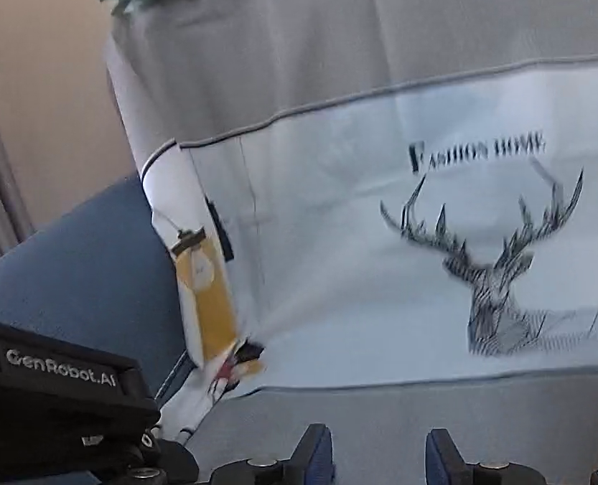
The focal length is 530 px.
Distance of the deer-print cover at (492, 262) from the lens? A rough figure will do. Answer in a sentence. Not visible? Then just say 'none'. Answer: I'd say 0.46 metres.
Report the depth value at pixel (120, 51). A rough figure will do. Tell me briefly. Answer: Estimated at 0.52 metres.
